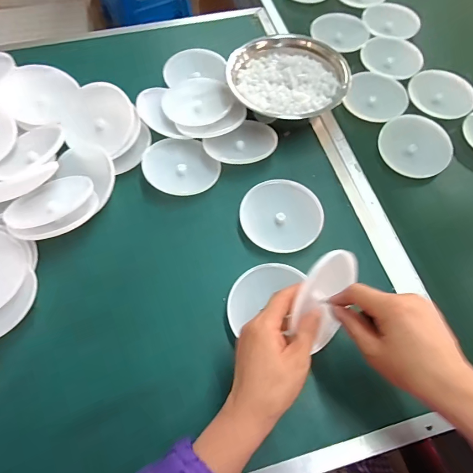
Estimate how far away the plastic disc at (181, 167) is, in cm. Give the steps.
Endpoints: (141, 167), (221, 167)
Actual size ~ 12.1 cm
Apparent size = 221 - 141 = 80 px
Focal length ~ 340 px
Distance from the camera = focal length * actual size / apparent size = 340 * 12.1 / 80 = 51.4 cm
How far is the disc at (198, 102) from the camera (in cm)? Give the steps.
Endpoints: (161, 100), (235, 100)
Actual size ~ 12.1 cm
Apparent size = 235 - 161 = 74 px
Distance from the camera = focal length * actual size / apparent size = 340 * 12.1 / 74 = 55.6 cm
